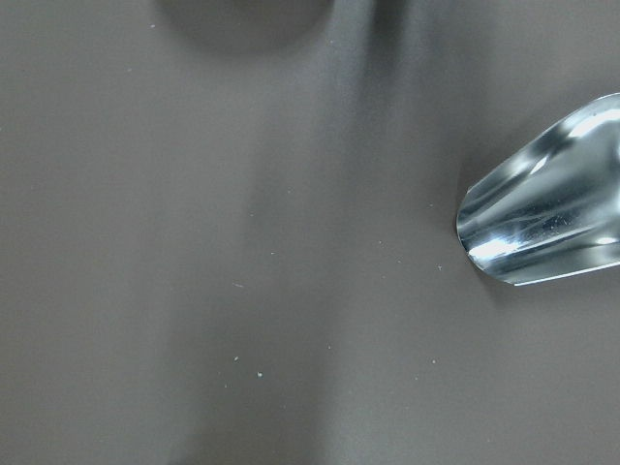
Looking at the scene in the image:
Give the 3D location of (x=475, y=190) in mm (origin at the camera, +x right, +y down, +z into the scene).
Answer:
(109, -27, 297)

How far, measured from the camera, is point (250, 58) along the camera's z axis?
326 millimetres

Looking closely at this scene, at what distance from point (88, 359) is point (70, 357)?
14 millimetres

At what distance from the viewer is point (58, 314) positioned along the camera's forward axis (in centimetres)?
32.3

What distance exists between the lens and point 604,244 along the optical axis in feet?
0.936

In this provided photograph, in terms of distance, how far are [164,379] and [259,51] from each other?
0.244m

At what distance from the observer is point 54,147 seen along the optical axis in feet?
1.084

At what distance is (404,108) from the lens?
0.317 m

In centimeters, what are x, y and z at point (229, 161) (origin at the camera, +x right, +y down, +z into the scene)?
(-5.9, -5.0, 32.2)

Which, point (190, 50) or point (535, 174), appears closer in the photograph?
point (535, 174)

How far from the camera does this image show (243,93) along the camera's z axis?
324mm

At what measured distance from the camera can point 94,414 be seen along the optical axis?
1.041ft

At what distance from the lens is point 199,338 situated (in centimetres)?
31.6

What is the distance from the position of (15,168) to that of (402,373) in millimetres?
317

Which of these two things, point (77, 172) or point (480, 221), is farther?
point (77, 172)

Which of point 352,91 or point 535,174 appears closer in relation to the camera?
point 535,174

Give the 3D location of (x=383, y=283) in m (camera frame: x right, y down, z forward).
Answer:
(0.050, 0.036, 0.311)

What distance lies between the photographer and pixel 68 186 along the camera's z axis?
1.076ft

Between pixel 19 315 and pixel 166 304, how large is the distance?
10.9 centimetres

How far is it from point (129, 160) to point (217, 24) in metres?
0.119

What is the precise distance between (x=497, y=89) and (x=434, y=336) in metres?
0.178
